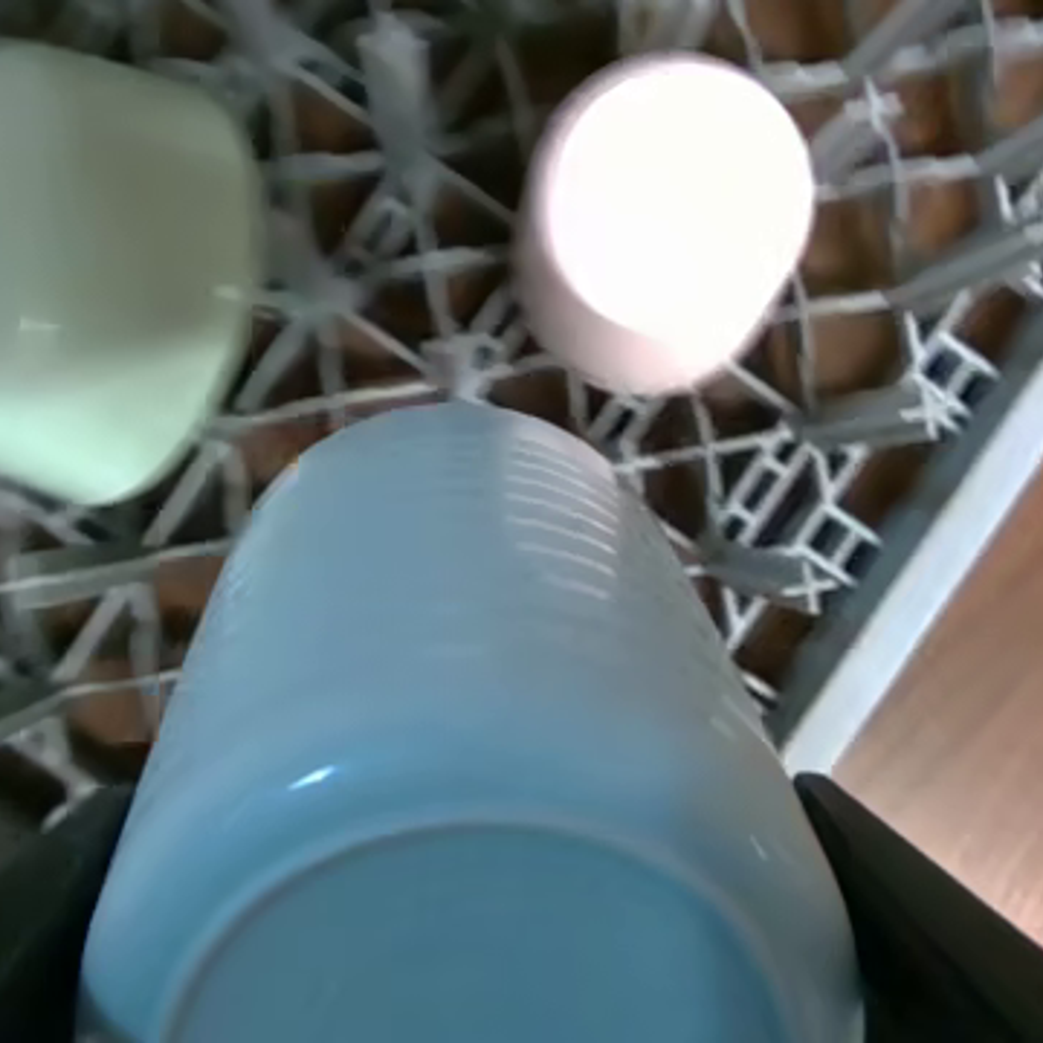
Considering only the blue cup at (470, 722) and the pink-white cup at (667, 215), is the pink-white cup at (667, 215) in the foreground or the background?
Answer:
The background.
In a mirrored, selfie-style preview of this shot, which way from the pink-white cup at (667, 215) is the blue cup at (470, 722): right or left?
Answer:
Right.
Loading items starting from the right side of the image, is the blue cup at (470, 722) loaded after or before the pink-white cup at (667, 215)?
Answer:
After.
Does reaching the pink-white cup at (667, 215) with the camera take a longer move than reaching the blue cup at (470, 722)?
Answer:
Yes.
